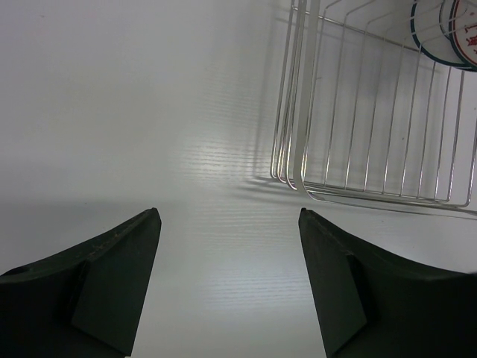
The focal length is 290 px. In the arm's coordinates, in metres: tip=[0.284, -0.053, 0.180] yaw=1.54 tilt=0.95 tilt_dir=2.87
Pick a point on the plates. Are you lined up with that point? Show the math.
Plates: at (447, 33)
Spot straight below the gripper: (183, 202)
Error right in the image ≈ 0.316 m
Error up in the image ≈ 0.205 m
Image right, in the arm's axes = (cos(yaw), sin(yaw)) = (cos(1.54), sin(1.54)) = (0.031, 1.000)
Image up, in the arm's axes = (-sin(yaw), cos(yaw)) = (-1.000, 0.031)
Move = error right × image right + error up × image up = 0.316 × (0.031, 1.000) + 0.205 × (-1.000, 0.031) = (-0.195, 0.322) m
Target = tip + move = (0.284, -0.053) + (-0.195, 0.322) = (0.089, 0.269) m
Distance to move = √((-0.195)² + 0.322²) = 0.376 m
Lined up (within 0.02 m)? 0.376 ≥ 0.02, so no
